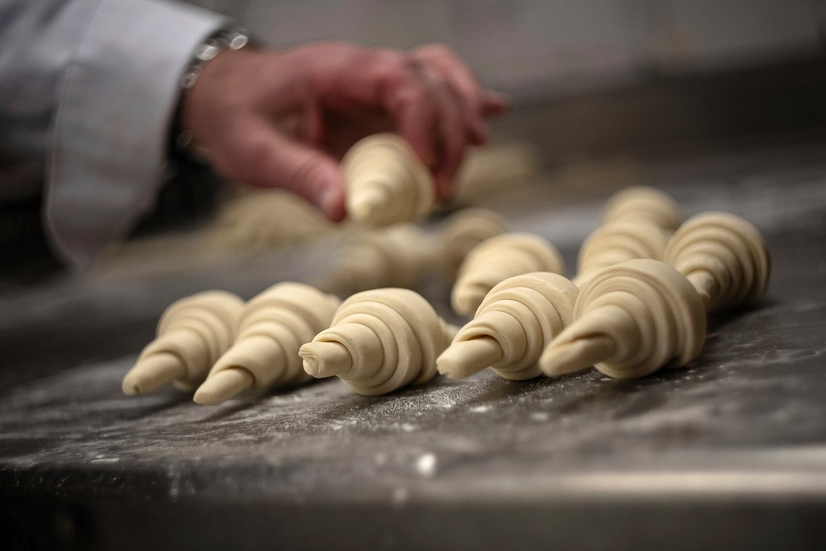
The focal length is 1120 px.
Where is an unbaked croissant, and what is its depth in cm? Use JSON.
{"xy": [630, 323], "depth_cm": 46.4}
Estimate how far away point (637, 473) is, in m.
0.410
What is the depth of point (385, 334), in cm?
51.2
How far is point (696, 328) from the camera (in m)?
0.472
